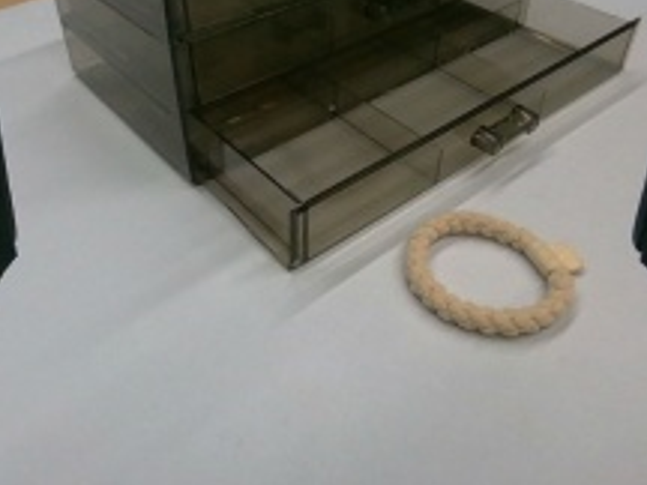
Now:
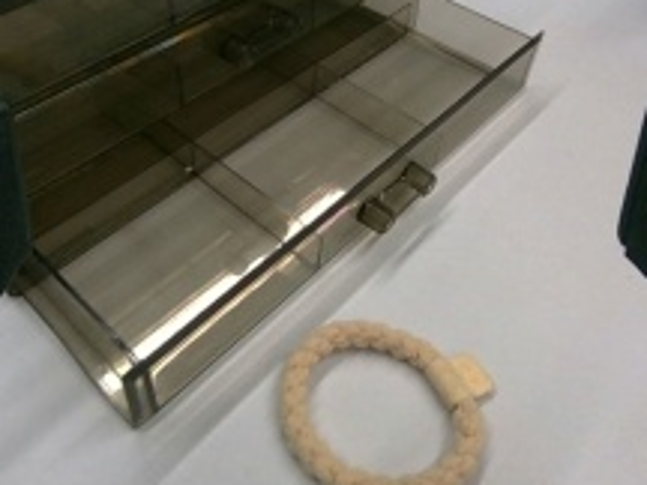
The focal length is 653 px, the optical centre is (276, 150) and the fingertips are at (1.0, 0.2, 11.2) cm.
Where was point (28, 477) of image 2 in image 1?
[210, 293]
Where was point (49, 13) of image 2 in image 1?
out of view
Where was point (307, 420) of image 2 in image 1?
[427, 270]
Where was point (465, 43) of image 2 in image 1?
[570, 32]
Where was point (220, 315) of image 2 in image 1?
[362, 186]
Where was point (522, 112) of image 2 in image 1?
[620, 88]
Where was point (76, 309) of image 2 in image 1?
[246, 191]
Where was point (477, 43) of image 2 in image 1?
[580, 31]
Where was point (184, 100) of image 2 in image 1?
[333, 47]
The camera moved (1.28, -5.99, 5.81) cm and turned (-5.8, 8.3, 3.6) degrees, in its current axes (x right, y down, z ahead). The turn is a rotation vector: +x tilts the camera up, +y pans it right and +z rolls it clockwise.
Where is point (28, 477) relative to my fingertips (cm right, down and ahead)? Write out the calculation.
Match in image 1: (210, 293)
Lens distortion: small
Corrected for the turn = (210, 293) rotated by (5.8, -8.3, -3.6) degrees = (122, 234)
Disparity in y = 234 - 477 = -243 px
Pixels from centre = 234 - 150 = 84 px
Depth = (focal length · move down - pixels from centre · move ahead) / disparity = (653 · (-5.99) - 84 · 5.81) / (-243) = (-3911.47 - 488.04) / (-243) = -4399.51 / (-243) = 18.1 cm
Right of the camera = (x - centre x) · depth / focal length = (28 - 276) · 18.1 / 653 = -6.9 cm
Down from the camera = (y - centre y) · depth / focal length = (477 - 150) · 18.1 / 653 = 9.1 cm
From the fingertips = (right, down, depth) - fingertips = (-6.9, 9.1, 18.1) - (1.0, 0.2, 11.2) = (-7.9, 8.9, 6.9) cm
Between the fingers? no
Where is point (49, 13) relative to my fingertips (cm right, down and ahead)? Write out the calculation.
Match in image 1: out of view, so can't triangulate
Estimated depth ≈ 17.9 cm
Right of the camera = (x - centre x) · depth / focal length = (49 - 276) · 17.9 / 653 = -6.2 cm
Down from the camera = (y - centre y) · depth / focal length = (13 - 150) · 17.9 / 653 = -3.8 cm
From the fingertips = (right, down, depth) - fingertips = (-6.2, -3.8, 17.9) - (1.0, 0.2, 11.2) = (-7.2, -4.0, 6.7) cm
Between the fingers? no
